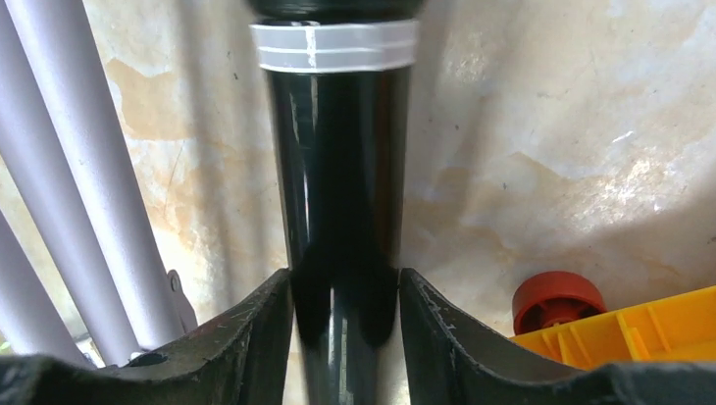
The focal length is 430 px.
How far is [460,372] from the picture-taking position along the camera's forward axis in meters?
0.066

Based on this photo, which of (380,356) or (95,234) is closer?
(95,234)

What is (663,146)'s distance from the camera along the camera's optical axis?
11.2cm

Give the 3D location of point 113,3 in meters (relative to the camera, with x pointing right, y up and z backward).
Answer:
(-0.088, 0.071, -0.153)

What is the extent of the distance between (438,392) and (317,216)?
0.053m

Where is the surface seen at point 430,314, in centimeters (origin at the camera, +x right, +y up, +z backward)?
(1.7, -2.6, -9.8)

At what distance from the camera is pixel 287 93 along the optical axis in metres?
0.101

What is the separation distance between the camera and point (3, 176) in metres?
0.207

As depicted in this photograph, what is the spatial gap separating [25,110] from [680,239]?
173 millimetres

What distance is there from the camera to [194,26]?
0.145 metres

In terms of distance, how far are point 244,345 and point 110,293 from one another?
0.218 feet

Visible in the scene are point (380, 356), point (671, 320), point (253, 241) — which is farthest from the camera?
point (253, 241)

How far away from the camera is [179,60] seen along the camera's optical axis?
152 millimetres

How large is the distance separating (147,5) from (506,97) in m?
0.124

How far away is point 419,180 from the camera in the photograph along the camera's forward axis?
0.453ft

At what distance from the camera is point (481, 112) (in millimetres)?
125

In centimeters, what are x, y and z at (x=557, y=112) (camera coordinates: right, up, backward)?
(5.5, 2.5, -11.8)

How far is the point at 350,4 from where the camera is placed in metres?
0.090

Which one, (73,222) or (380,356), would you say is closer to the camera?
(73,222)

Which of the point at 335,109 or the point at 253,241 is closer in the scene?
the point at 335,109

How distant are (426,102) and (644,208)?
69 millimetres

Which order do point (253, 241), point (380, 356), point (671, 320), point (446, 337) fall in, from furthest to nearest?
point (253, 241) > point (380, 356) > point (671, 320) > point (446, 337)

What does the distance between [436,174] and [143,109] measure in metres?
0.115
